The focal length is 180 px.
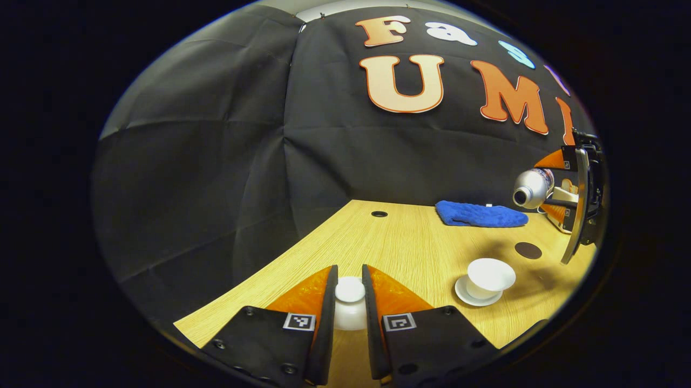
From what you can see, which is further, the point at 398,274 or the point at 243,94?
the point at 243,94

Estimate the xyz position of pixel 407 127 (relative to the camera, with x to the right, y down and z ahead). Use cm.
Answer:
(21.7, -28.4, 54.4)

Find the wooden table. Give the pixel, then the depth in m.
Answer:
(399,248), 0.353 m

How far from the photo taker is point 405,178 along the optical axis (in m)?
0.62

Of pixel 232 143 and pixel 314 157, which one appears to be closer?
pixel 232 143

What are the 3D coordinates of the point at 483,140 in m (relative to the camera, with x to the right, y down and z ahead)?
(0.490, -0.232, 0.441)

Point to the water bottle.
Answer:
[532,186]

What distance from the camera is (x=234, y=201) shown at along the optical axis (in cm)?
41.1

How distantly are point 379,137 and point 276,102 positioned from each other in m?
0.42

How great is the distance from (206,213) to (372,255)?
408 mm

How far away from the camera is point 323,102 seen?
1.857 ft

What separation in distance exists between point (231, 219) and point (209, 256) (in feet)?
0.45

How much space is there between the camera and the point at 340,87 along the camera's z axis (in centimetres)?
53.5

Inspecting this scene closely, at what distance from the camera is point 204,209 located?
31.9 centimetres

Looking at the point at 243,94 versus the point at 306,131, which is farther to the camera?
the point at 306,131

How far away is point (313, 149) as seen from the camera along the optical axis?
25.32 inches

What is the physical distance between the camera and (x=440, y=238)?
0.38m

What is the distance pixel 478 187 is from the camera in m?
0.52

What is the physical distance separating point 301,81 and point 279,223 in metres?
0.67
